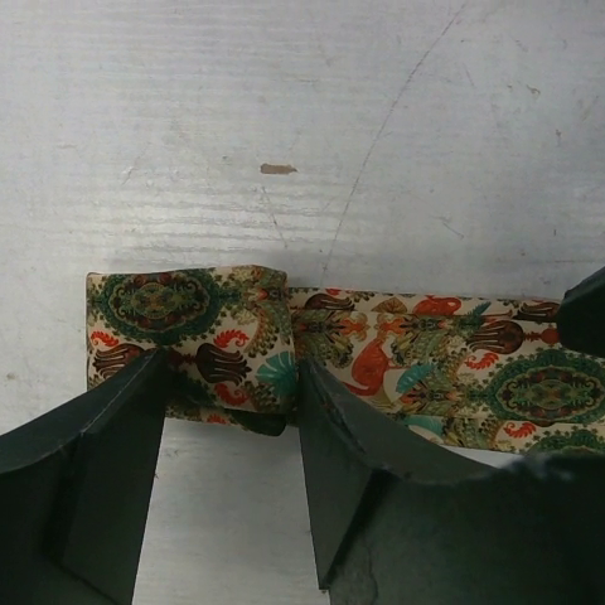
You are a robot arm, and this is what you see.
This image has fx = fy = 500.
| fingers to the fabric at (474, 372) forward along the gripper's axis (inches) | 0.3 |
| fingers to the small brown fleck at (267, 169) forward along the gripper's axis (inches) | 2.6 |
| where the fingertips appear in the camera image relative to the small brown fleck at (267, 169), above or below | below |
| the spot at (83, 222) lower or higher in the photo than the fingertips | higher |
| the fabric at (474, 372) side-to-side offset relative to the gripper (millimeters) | right: 81 |
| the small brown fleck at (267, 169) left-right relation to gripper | right |
